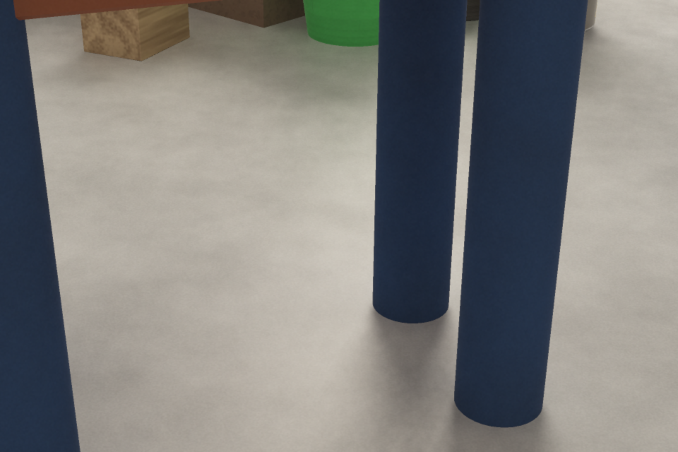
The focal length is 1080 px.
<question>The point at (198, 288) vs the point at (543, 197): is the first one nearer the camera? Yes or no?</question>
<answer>no</answer>
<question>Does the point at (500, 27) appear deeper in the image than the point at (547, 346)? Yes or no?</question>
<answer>no</answer>
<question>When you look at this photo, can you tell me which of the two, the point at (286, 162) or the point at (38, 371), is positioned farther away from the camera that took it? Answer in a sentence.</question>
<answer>Out of the point at (286, 162) and the point at (38, 371), the one further from the camera is the point at (286, 162).</answer>
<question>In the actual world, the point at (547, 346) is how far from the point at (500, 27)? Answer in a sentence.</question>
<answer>distance from the point at (547, 346) to the point at (500, 27) is roughly 0.102 m</answer>
